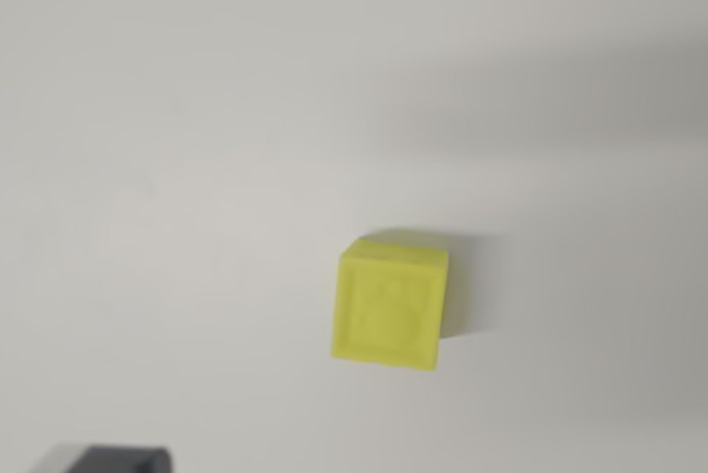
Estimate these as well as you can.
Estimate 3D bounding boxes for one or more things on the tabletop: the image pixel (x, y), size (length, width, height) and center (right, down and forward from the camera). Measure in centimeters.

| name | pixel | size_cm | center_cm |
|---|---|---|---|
| yellow cube | [390, 297] | [5.8, 5.4, 4.7] | [2.2, 3.3, 38.5] |

